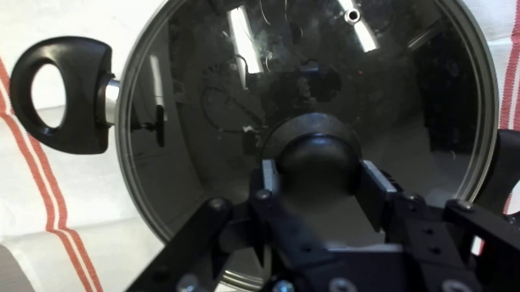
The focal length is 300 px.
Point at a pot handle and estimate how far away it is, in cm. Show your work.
Position in the image: (81, 97)
Edge pixels: (54, 148), (71, 36)
Span in the image = √((71 − 54)² + (148 − 36)²) = 113 px
Physical span ≈ 8.2 cm
Depth = focal length × physical span ÷ span in the image = 300 × 8.2 ÷ 113 = 21.8 cm
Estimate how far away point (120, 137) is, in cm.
21.2
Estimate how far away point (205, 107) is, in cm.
20.7
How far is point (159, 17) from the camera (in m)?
0.19
